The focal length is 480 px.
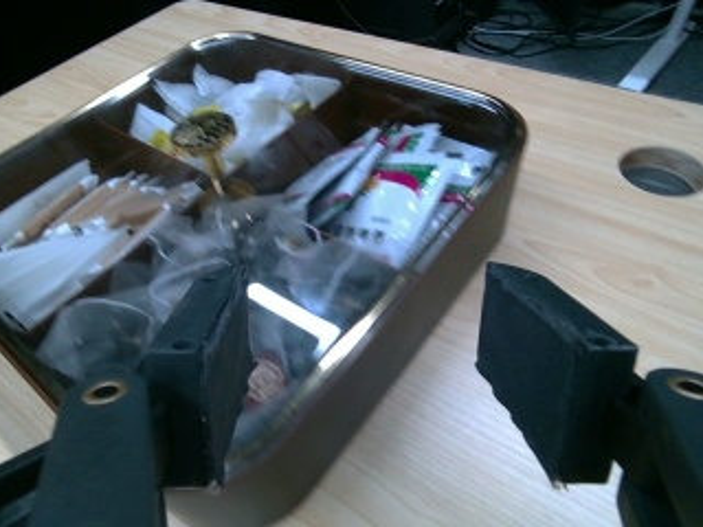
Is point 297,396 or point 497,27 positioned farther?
point 497,27

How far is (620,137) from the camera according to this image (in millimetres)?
337

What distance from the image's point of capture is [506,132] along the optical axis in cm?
26.0

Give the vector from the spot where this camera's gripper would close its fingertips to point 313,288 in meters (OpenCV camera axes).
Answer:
(-0.019, 0.002, 0.087)

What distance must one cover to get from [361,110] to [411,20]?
4.792 feet

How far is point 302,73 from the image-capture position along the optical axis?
336mm

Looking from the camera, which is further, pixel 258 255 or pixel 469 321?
pixel 469 321

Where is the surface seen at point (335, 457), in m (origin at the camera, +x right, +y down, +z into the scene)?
(-0.007, 0.084, 0.204)

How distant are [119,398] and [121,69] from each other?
0.500 meters

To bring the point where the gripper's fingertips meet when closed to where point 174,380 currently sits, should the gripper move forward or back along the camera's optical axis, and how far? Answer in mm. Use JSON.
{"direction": "back", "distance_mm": 46}

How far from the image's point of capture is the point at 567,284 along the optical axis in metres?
0.260

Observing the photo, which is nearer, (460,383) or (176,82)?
(460,383)

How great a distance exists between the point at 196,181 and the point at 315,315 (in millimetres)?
114

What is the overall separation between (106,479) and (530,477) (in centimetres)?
19.1

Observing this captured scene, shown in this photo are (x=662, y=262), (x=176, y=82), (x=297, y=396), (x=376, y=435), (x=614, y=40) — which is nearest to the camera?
(x=297, y=396)

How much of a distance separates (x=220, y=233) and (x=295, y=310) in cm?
5.7

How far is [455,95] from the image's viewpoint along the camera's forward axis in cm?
27.9

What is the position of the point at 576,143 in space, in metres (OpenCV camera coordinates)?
(0.154, -0.082, 0.336)

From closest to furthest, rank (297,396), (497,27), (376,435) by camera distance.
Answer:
(297,396) → (376,435) → (497,27)

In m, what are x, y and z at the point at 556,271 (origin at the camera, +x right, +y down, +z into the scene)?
(0.112, 0.004, 0.266)

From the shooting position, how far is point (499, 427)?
21.3 centimetres

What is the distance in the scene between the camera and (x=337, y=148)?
331 mm

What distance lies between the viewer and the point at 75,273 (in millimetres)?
216

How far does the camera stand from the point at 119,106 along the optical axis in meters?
0.311

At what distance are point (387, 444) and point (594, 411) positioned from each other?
0.150 metres

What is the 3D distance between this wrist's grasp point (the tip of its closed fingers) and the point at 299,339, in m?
0.082

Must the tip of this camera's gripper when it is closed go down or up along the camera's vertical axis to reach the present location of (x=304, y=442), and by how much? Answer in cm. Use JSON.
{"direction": "down", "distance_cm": 5.4}
